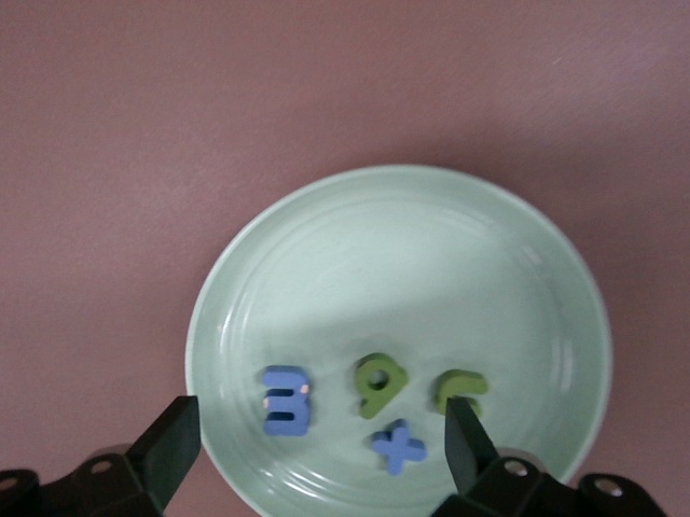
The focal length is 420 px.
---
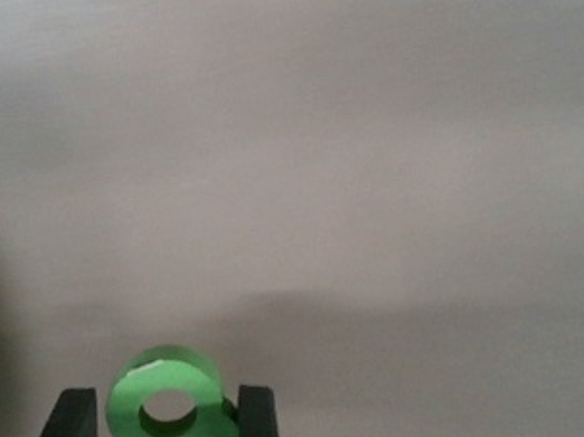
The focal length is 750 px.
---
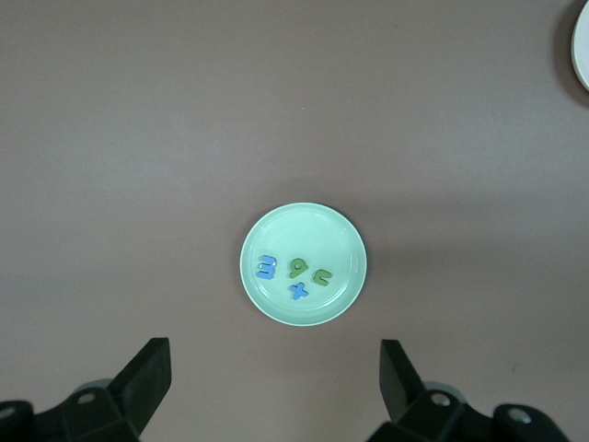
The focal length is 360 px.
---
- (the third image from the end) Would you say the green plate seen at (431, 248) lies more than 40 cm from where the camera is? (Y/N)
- N
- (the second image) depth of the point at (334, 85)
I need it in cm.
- 17.9 cm
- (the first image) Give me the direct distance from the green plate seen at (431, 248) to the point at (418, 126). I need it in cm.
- 5.9 cm
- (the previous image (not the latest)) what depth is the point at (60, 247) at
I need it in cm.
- 19.1 cm
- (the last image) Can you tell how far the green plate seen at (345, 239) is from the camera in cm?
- 57.9 cm
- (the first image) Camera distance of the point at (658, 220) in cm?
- 20.6 cm
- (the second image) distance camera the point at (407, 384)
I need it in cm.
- 20.0 cm
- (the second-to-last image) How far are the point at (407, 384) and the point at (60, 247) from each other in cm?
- 9.7 cm
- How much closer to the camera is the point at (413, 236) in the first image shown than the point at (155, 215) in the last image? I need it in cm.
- 37.0 cm
